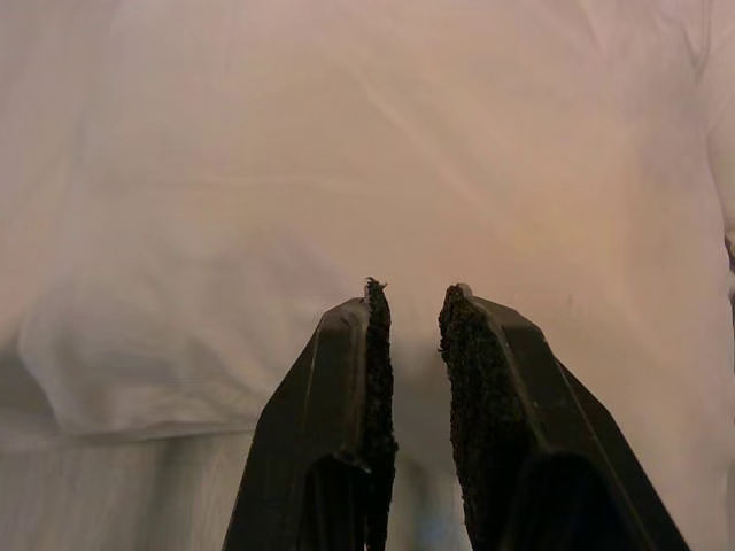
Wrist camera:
**Question:** What's the camera-distance offset of pixel <293, 219> beyond pixel <467, 305> (centimeters)? Number only.
**Answer:** 10.0

**Question:** What's the depth of pixel <370, 344> in this frame (centimeters)? Number only.
**Answer:** 8.0

**Question:** Distance, pixel <478, 406> to pixel <379, 532> (centimeters)? Number only.
**Answer:** 2.5

**Question:** how far away is pixel <370, 344> from pixel <467, 305>
Use centimeters. Number only.
**Answer:** 2.1

